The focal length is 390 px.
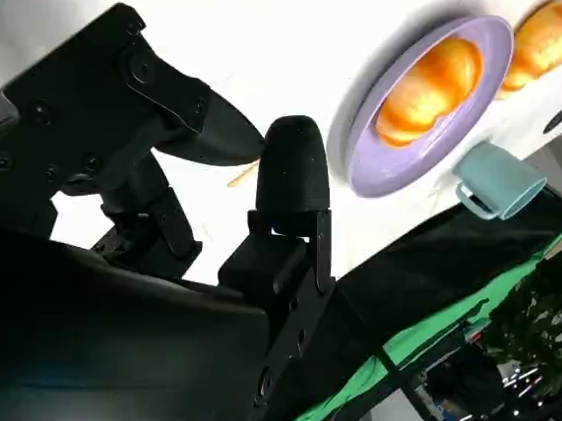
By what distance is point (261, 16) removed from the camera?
221mm

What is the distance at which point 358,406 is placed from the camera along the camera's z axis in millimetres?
1160

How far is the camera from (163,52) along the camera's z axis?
204 millimetres

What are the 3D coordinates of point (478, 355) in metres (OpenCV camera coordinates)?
(1.485, 1.094, 2.852)

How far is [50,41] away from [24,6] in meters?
0.016

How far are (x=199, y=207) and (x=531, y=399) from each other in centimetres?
581.3

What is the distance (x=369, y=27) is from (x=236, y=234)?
0.660 feet

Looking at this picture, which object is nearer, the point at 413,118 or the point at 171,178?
the point at 171,178

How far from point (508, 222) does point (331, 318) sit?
556 millimetres

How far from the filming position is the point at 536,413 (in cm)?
458.6

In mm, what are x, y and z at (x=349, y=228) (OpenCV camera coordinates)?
(88, 24, 495)

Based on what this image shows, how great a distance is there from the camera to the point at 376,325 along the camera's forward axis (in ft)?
3.028

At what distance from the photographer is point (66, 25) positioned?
171 millimetres

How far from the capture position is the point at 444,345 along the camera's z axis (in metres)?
1.318

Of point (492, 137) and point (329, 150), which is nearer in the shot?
point (329, 150)

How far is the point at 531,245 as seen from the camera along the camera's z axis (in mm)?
1010

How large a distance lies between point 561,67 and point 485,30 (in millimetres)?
287

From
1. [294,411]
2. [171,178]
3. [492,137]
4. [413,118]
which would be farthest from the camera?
[294,411]

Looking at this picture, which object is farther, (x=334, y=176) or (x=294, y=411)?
(x=294, y=411)

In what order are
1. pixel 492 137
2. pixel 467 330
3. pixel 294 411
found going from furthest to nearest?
pixel 467 330, pixel 294 411, pixel 492 137

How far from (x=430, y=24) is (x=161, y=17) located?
219 millimetres

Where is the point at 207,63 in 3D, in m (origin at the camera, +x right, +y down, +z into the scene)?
(-0.042, -0.084, 0.222)

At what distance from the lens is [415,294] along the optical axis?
96.0cm
